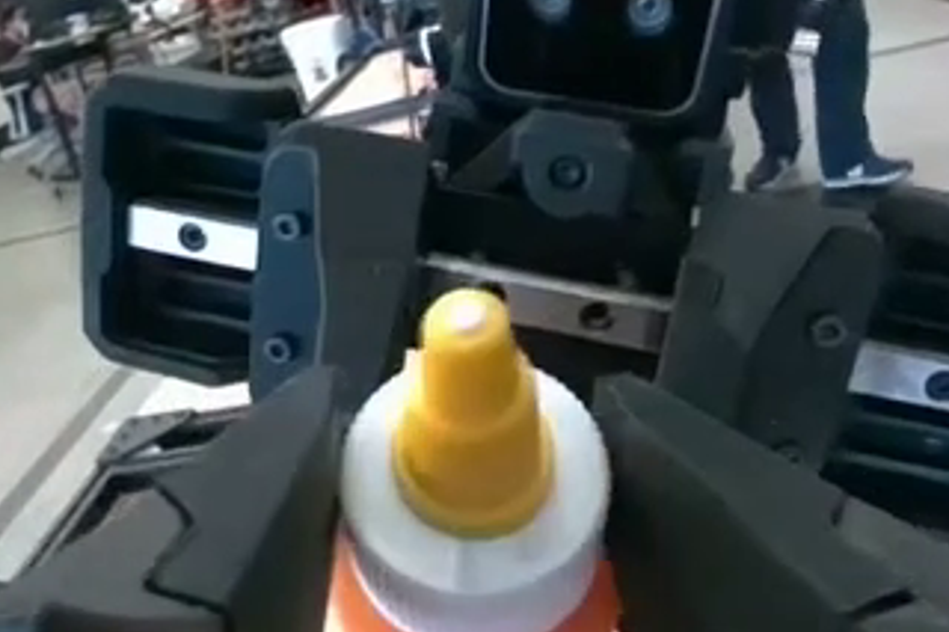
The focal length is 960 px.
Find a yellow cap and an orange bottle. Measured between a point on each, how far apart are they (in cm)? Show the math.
Yellow cap: pixel (473, 464), depth: about 8.5 cm
Orange bottle: pixel (473, 588), depth: about 8.6 cm
Gap across the image: about 1.2 cm
Depth gap = 8.6 - 8.5 = 0.1 cm
Straight-line distance = sqrt(gap across the image^2 + depth gap^2) = sqrt(1.2^2 + 0.1^2) = 1.2 cm
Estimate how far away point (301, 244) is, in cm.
17.1
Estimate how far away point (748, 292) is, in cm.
14.8
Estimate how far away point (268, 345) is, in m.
0.177
